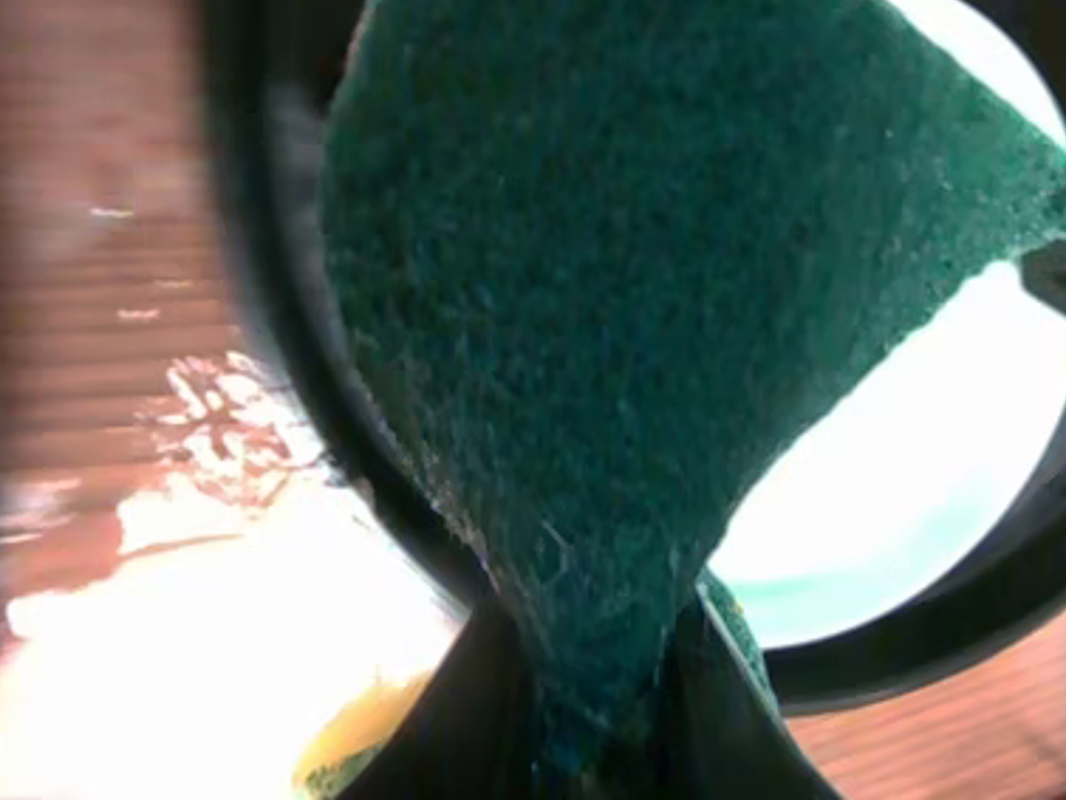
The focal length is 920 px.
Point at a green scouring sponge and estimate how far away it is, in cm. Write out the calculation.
Pixel: (682, 179)
Opposite edges: (356, 38), (792, 440)
Size in pixels = √((792 − 356)² + (440 − 38)²) = 593 px
Actual size ≈ 4.6 cm
Depth = focal length × actual size / size in pixels = 920 × 4.6 / 593 = 7.1 cm
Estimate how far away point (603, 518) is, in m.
0.068
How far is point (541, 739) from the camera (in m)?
0.069
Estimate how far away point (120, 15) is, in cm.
19.2
